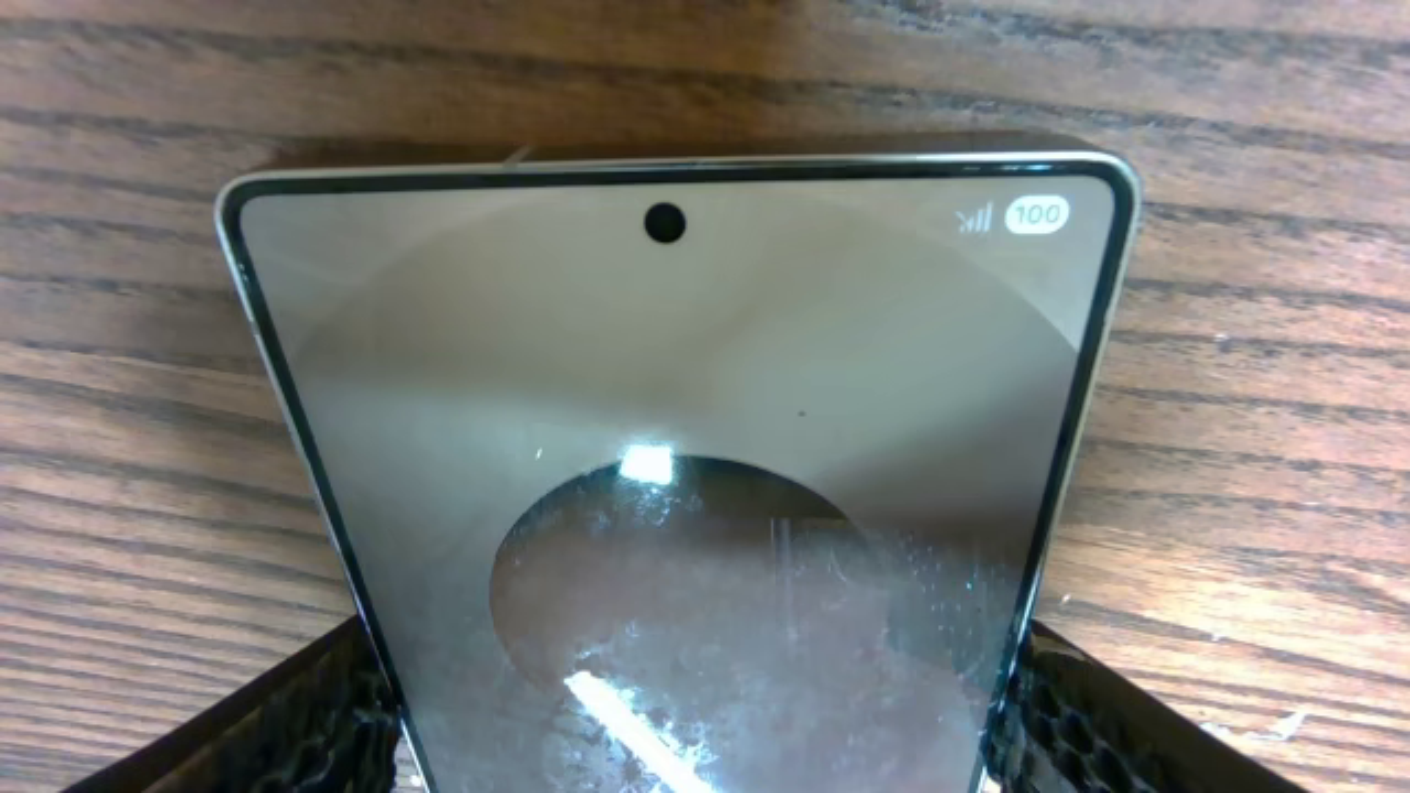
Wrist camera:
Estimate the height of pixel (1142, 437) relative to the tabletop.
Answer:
0.0 centimetres
